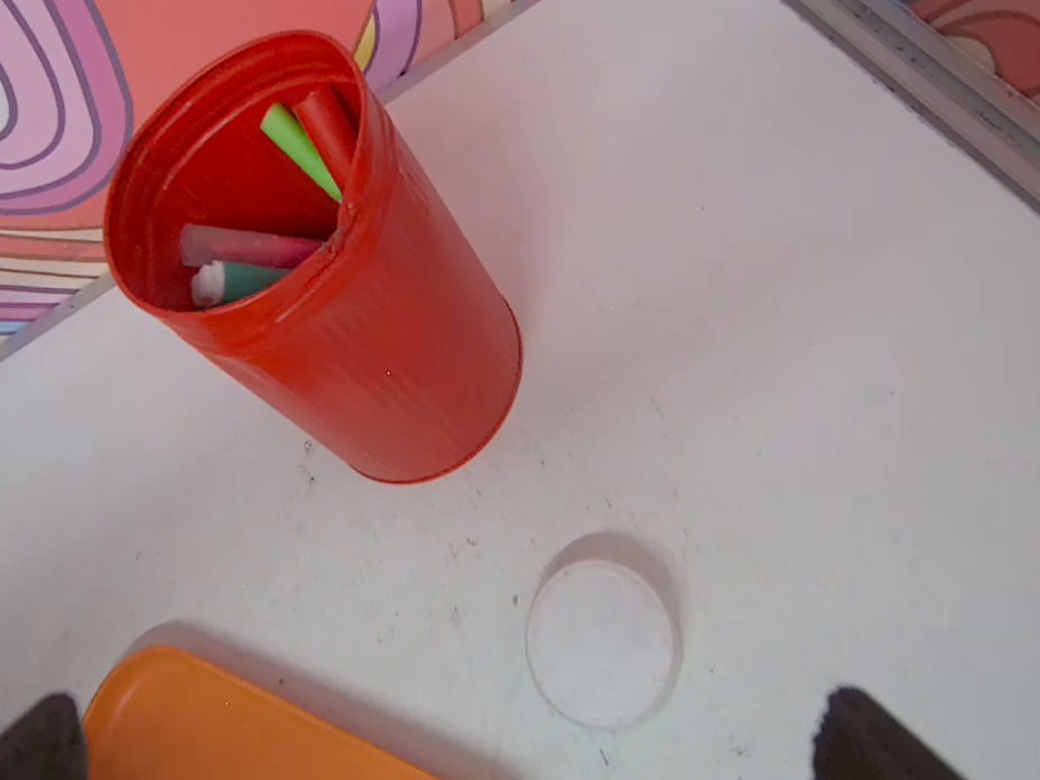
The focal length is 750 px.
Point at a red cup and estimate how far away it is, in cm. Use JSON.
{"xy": [377, 345], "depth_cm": 25.7}
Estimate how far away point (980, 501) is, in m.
0.261
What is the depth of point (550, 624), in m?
0.282
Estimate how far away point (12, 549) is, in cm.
42.0
